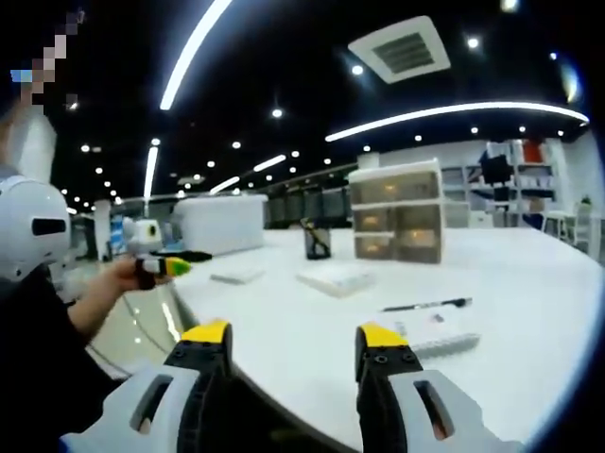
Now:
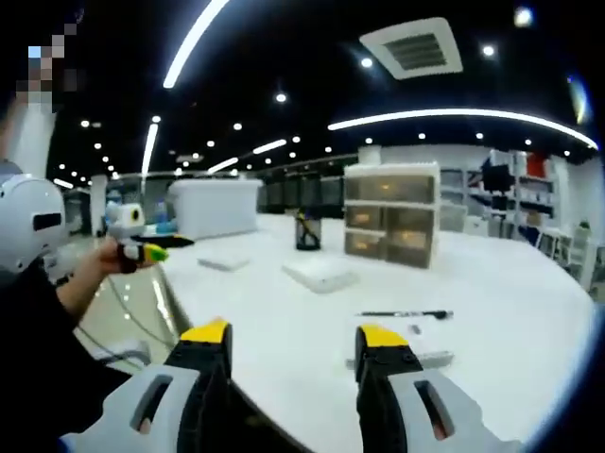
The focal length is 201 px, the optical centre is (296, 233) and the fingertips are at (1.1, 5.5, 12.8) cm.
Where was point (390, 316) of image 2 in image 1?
[410, 309]
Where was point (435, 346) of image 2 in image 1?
[458, 331]
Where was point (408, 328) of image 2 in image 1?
[430, 318]
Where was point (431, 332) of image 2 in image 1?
[452, 319]
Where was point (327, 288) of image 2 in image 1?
[343, 291]
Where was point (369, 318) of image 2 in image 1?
[388, 313]
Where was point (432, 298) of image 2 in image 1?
[448, 289]
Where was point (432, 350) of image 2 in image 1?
[455, 335]
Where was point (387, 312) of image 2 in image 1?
[406, 306]
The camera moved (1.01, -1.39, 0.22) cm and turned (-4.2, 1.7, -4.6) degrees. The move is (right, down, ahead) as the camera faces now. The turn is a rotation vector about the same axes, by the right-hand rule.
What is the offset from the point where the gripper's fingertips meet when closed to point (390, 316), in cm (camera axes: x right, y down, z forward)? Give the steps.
Match in image 1: (410, 309)
Lens distortion: too large to triangulate
Estimated depth ≈ 22.0 cm
Right of the camera ≈ 11.9 cm
Down from the camera ≈ 10.6 cm
From the fingertips = (right, down, depth) − fingertips = (11.9, 10.6, 22.0) − (1.1, 5.5, 12.8) = (10.8, 5.1, 9.2) cm
Between the fingers? no
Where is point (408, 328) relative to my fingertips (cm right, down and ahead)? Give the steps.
Match in image 1: (430, 318)
Lens distortion: too large to triangulate
Estimated depth ≈ 18.5 cm
Right of the camera ≈ 12.9 cm
Down from the camera ≈ 11.0 cm
From the fingertips = (right, down, depth) − fingertips = (12.9, 11.0, 18.5) − (1.1, 5.5, 12.8) = (11.8, 5.5, 5.7) cm
Between the fingers? no
